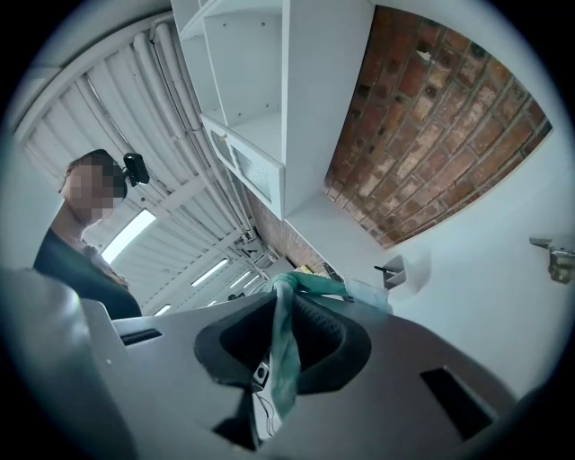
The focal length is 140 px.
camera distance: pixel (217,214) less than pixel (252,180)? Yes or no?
No

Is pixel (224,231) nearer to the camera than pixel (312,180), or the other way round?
pixel (312,180)

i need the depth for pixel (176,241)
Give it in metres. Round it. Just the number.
2.2

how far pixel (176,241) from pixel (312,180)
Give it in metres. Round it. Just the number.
2.8

